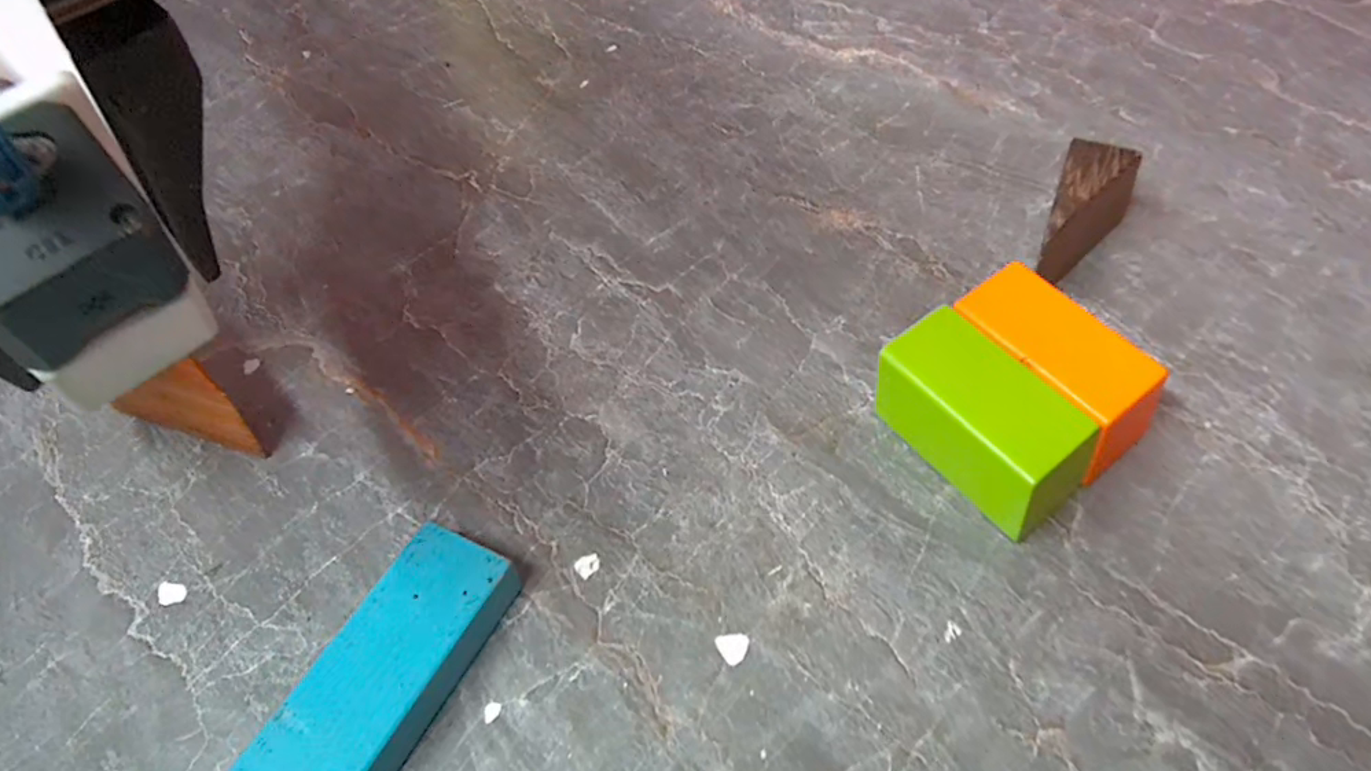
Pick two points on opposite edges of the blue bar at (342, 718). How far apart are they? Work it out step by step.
Actual span: about 3.2 cm
Edges: (299, 684), (404, 766)
Span in the image = sqrt((404 - 299)^2 + (766 - 684)^2) = 133 px
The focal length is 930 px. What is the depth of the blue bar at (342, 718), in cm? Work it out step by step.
Depth = focal length * actual span / span in the image = 930 * 3.2 / 133 = 22.4 cm
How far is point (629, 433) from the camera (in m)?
0.295
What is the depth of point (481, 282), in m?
0.339
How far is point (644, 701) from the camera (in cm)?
24.0
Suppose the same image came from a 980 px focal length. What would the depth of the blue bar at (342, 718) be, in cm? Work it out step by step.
Depth = focal length * actual span / span in the image = 980 * 3.2 / 133 = 23.6 cm
